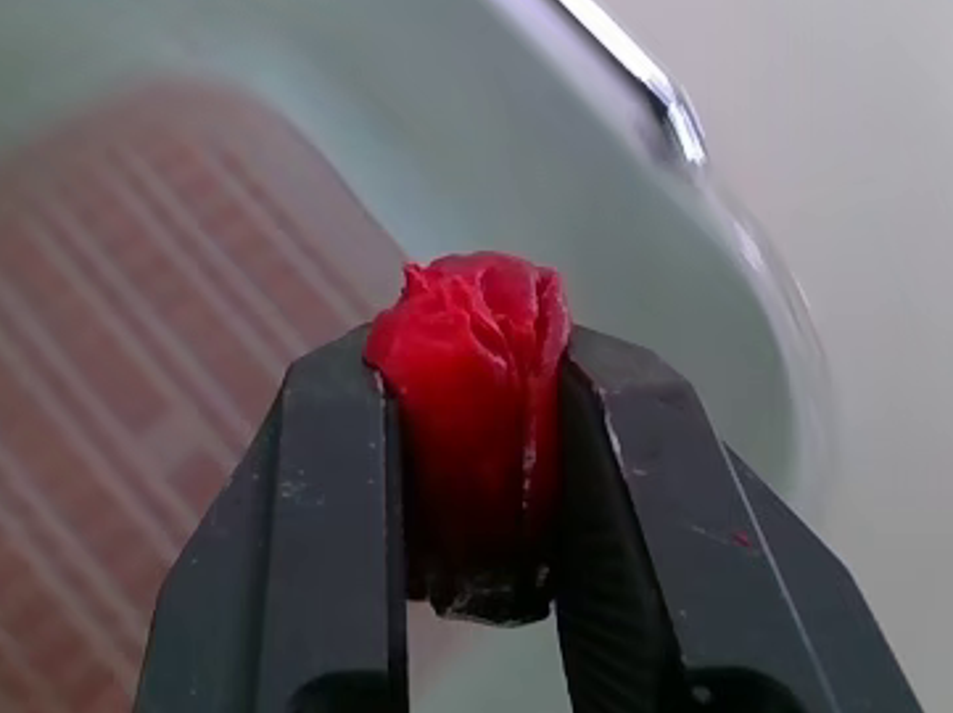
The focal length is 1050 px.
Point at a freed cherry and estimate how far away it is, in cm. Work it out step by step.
Location: (468, 339)
Edges: (450, 616), (473, 255)
Span in the image = √((473 - 450)² + (616 - 255)²) = 362 px
Physical span ≈ 2.9 cm
Distance from the camera = focal length · physical span / span in the image = 1050 · 2.9 / 362 = 8.4 cm
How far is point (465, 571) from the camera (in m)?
0.082
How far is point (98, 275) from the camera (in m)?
0.198
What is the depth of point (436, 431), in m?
0.078
